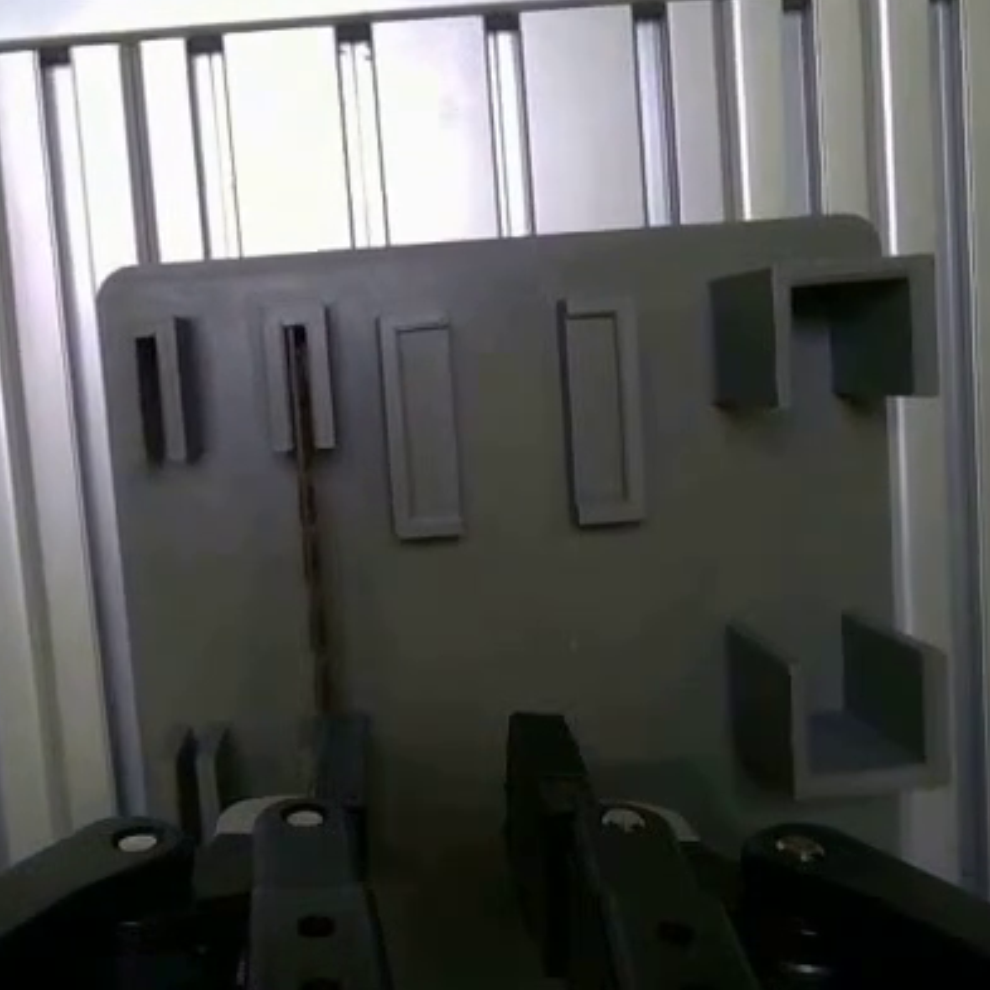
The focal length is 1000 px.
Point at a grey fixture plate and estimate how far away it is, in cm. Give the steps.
Pixel: (555, 522)
Edges: (131, 649), (889, 590)
Apparent size = √((889 - 131)² + (649 - 590)²) = 760 px
Physical size ≈ 20.5 cm
Depth = focal length × physical size / apparent size = 1000 × 20.5 / 760 = 27.0 cm
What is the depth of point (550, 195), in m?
0.265
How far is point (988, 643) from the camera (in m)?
0.277
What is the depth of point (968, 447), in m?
0.273
